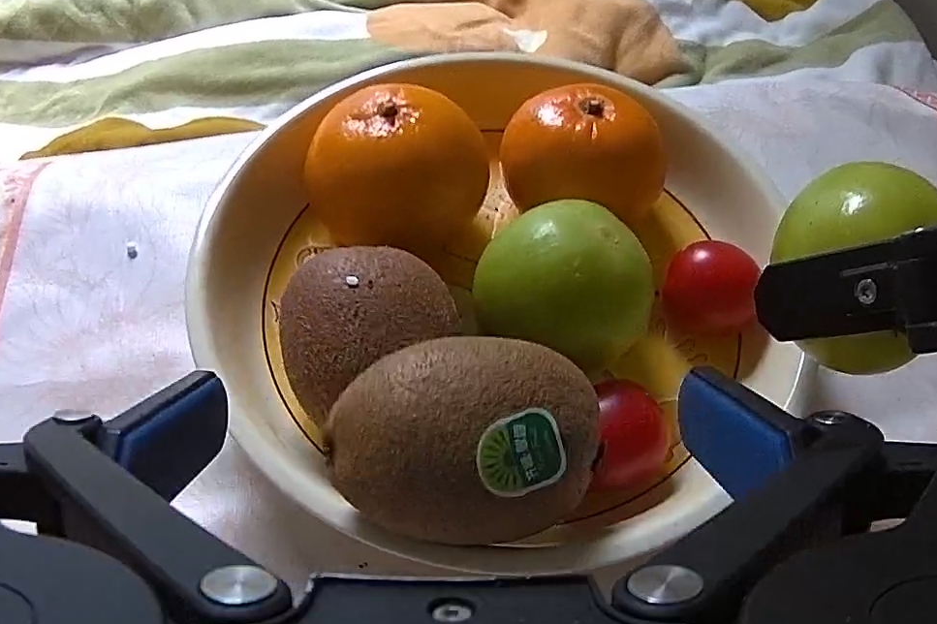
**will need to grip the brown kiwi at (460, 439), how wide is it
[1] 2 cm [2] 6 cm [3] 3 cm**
[2] 6 cm

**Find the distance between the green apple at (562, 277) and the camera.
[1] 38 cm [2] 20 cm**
[2] 20 cm

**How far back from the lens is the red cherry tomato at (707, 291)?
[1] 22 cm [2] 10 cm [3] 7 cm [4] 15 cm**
[1] 22 cm

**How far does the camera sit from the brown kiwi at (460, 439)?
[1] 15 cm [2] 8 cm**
[1] 15 cm

